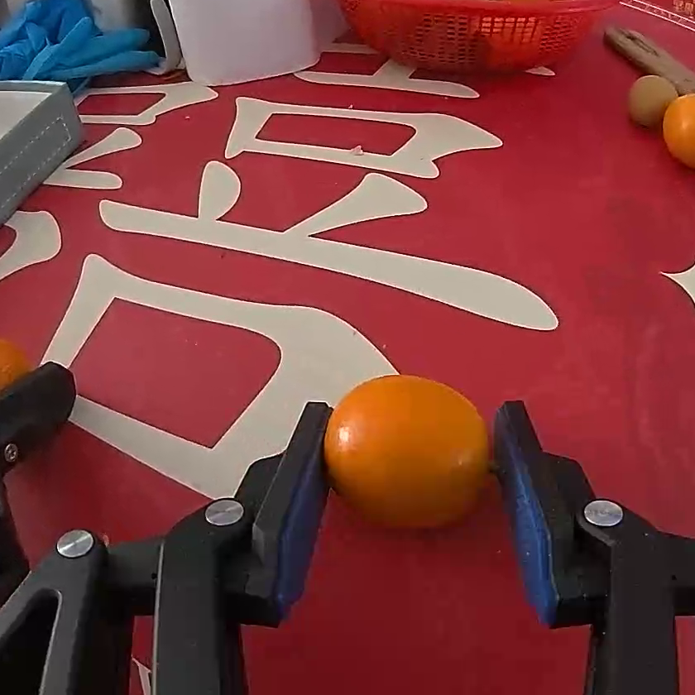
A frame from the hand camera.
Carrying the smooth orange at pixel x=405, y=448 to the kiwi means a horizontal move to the right in the frame.
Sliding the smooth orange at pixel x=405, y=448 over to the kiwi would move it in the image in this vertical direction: up.
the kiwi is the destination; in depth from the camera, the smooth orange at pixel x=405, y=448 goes farther
